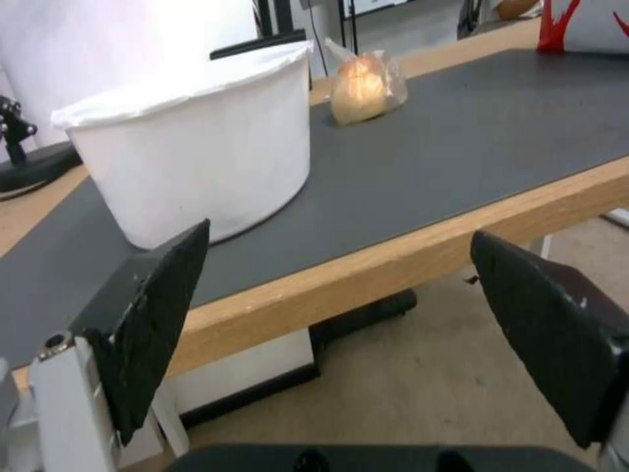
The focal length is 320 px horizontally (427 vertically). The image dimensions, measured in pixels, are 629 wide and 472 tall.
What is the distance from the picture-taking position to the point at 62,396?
65 millimetres

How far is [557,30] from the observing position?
50.9 cm

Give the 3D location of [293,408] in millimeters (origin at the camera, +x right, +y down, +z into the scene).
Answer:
(-70, 441, 1090)

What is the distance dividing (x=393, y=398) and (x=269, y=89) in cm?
99.2

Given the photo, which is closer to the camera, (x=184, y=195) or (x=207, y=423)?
(x=184, y=195)

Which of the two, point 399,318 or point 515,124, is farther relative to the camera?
point 399,318

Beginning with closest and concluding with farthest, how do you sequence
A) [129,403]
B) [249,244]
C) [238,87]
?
[129,403] → [238,87] → [249,244]

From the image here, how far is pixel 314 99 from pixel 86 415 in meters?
0.592

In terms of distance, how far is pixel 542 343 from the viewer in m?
0.087

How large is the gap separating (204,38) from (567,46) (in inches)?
27.81

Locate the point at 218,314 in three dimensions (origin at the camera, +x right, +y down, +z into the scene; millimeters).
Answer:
(-66, 41, 221)

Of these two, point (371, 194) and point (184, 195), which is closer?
point (184, 195)

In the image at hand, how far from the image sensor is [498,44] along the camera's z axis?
0.683 meters

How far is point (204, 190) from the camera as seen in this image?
24.6cm

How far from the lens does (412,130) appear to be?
388mm

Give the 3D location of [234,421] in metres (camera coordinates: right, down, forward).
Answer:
(-0.274, 0.476, 1.095)

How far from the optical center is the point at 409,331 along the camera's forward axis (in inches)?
48.73

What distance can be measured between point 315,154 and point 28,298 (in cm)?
29.6

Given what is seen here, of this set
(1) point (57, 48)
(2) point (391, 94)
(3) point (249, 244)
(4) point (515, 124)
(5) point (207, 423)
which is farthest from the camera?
(5) point (207, 423)

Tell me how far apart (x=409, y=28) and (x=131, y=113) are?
3.217 meters

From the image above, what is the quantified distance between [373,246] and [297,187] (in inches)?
3.99

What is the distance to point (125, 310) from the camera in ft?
0.267

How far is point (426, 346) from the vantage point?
117.5 cm
